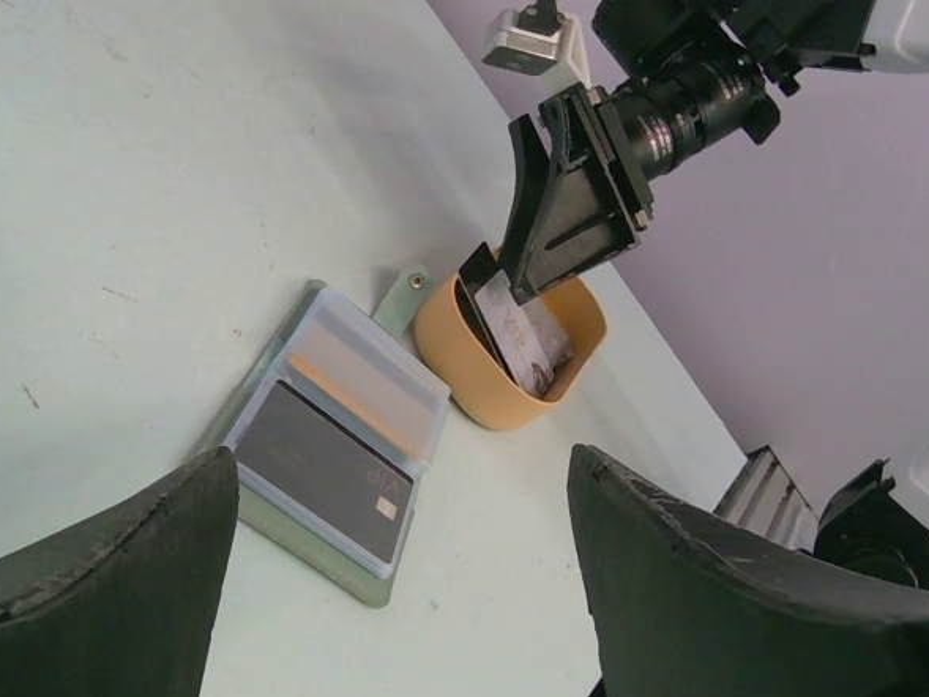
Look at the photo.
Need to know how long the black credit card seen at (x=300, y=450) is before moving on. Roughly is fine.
Around 0.09 m, longest side.
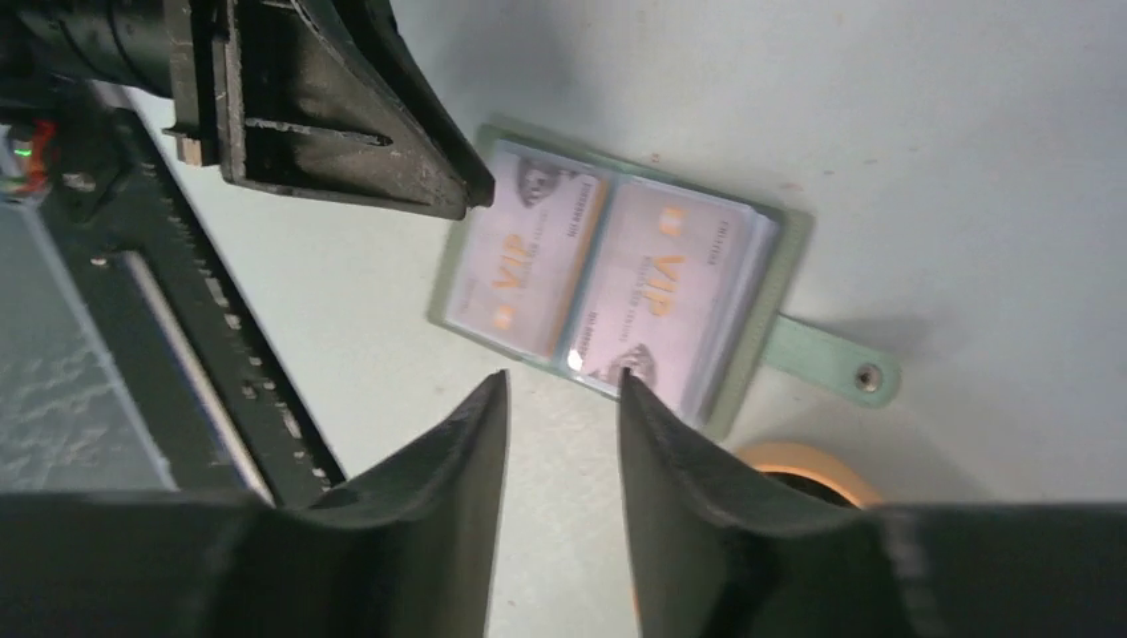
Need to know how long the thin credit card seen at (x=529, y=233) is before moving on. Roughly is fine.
Around 0.09 m, longest side.
